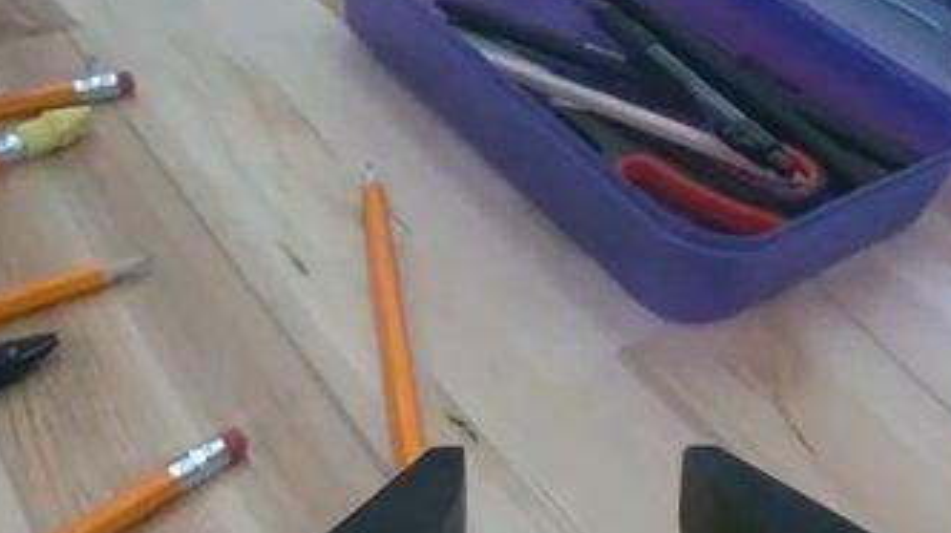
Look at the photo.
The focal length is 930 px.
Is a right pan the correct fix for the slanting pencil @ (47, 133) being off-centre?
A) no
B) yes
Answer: A
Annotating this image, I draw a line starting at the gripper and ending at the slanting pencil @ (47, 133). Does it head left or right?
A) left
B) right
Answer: A
